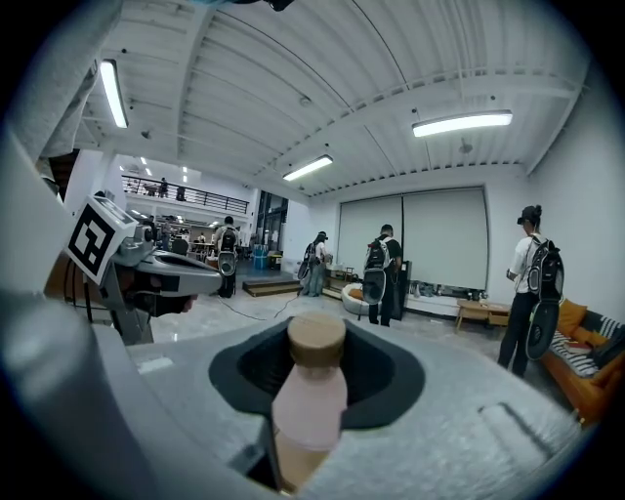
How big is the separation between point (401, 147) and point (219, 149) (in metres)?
3.478

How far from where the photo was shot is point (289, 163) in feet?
9.499

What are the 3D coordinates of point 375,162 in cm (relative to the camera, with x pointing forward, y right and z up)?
(264.2, 122.4, 172.4)

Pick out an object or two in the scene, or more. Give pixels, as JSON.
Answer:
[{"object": "small container", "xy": [311, 390]}]

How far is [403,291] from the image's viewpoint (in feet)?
7.746

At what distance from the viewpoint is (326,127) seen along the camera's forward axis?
6.047 ft

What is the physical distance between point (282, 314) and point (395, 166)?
12.084ft

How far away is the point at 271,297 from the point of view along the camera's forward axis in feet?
10.784

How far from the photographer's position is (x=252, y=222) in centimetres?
689.4

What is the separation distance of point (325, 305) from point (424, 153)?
3.630m

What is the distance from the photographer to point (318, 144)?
217.0 centimetres

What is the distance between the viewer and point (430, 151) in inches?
76.65

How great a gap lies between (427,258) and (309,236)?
3533 millimetres

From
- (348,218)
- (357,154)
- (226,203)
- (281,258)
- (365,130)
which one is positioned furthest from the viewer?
(226,203)

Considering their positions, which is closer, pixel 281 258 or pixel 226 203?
pixel 281 258

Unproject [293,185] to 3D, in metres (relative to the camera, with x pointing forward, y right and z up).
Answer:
(4.093, -0.650, 1.815)

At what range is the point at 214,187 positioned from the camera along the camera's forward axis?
6580 millimetres

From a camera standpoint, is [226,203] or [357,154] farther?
[226,203]
